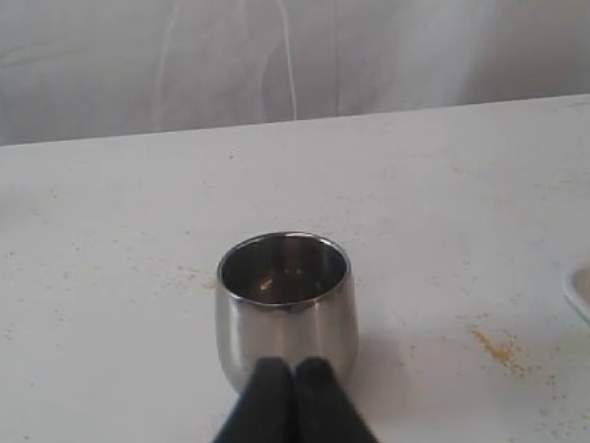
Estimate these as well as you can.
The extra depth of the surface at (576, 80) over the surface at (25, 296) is 0.31 metres.
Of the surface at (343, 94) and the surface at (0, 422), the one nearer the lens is the surface at (0, 422).
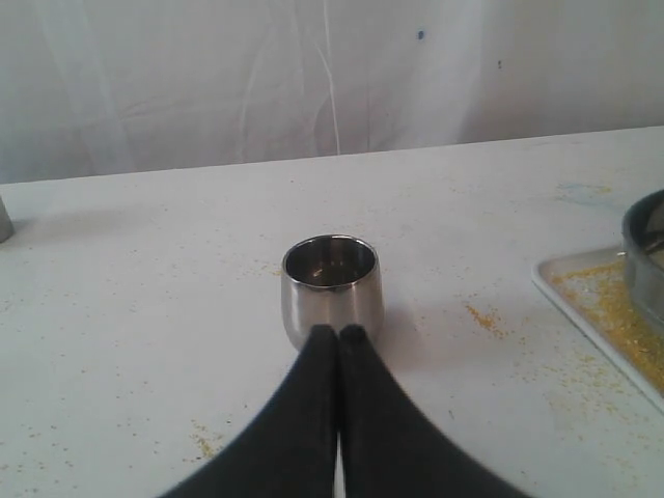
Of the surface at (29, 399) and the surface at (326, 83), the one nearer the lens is the surface at (29, 399).
